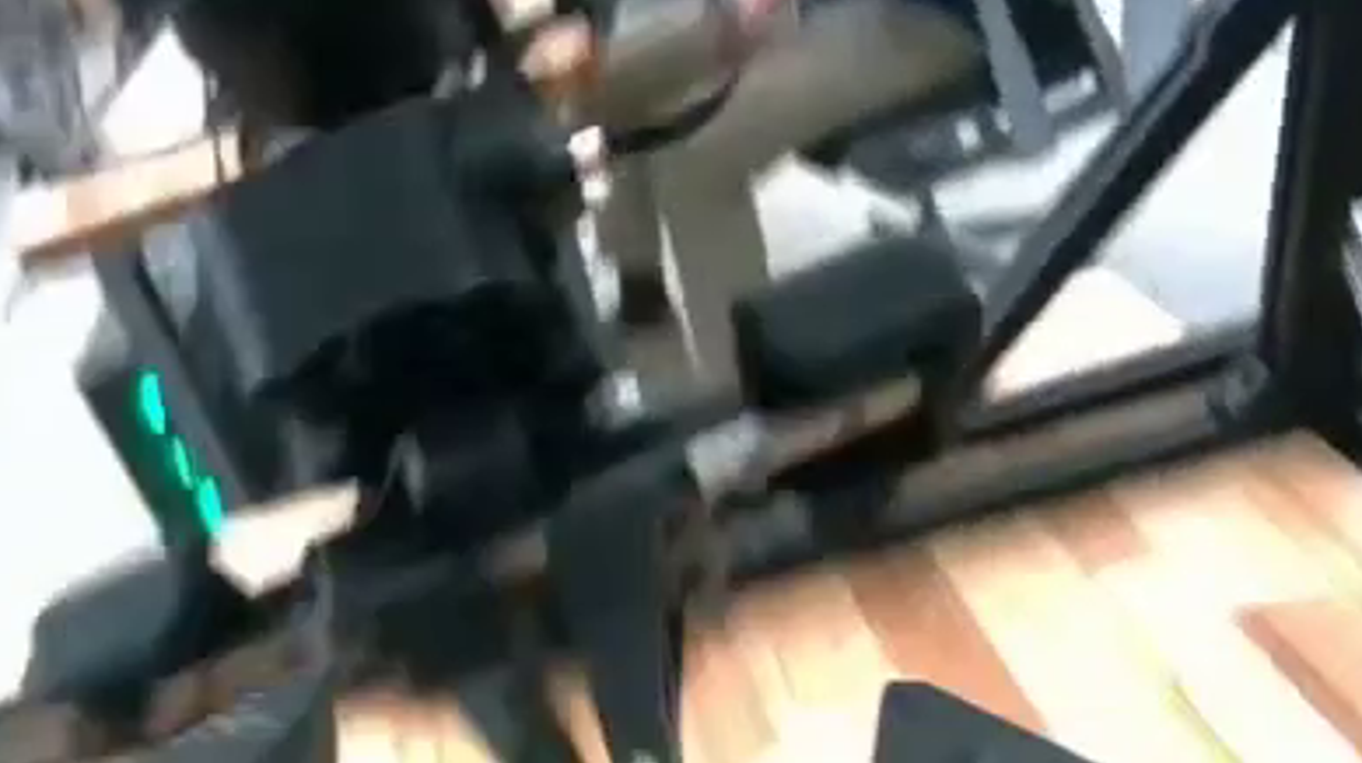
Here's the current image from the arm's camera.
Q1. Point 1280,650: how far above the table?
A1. Its height is 0.0 inches.

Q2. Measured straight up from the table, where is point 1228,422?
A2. It's 0.6 inches up.

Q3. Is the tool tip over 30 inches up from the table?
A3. No

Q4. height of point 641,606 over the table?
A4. It's 9.2 inches up.

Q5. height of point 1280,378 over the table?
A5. Its height is 1.3 inches.

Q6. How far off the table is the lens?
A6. The camera is at 14.7 inches.

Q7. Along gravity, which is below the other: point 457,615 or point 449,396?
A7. It's point 457,615.

